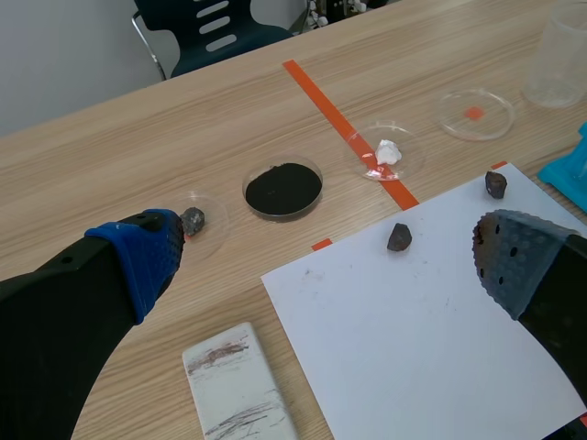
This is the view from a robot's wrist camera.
Out of the spot at pixel (x=87, y=90) and the spot at pixel (x=570, y=53), which one is the farther away?
A: the spot at pixel (x=87, y=90)
B: the spot at pixel (x=570, y=53)
A
In terms of depth, which comes first from the camera: the spot at pixel (x=478, y=397) or the spot at pixel (x=403, y=111)?
A: the spot at pixel (x=403, y=111)
B: the spot at pixel (x=478, y=397)
B
Give an estimate of the distance between the spot at pixel (x=150, y=325) and the spot at pixel (x=87, y=90).
A: 1.025 meters
B: 4.042 meters
C: 8.024 meters
D: 2.036 meters
A
Estimate depth: the spot at pixel (x=518, y=19).
A: 0.263 meters
B: 0.553 meters
B
Quick one: depth of the spot at pixel (x=80, y=365)?
A: 0.073 meters
B: 0.121 meters
A
